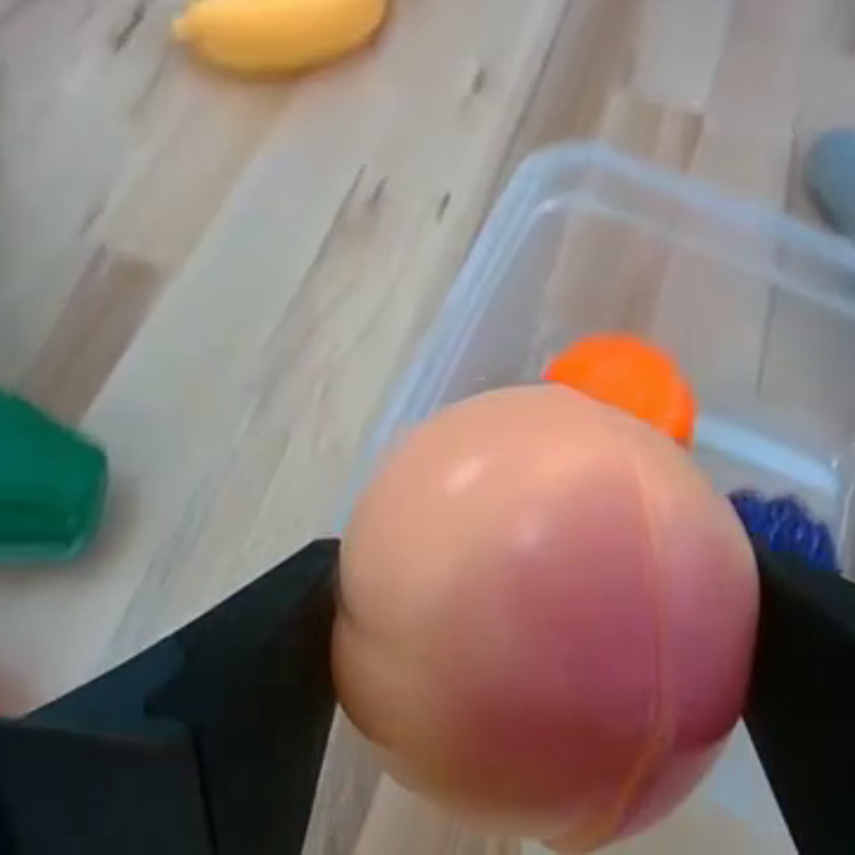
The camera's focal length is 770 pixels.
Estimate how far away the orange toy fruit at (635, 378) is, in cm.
24.4
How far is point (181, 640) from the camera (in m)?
0.074
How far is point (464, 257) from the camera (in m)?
0.303
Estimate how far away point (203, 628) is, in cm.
7.7
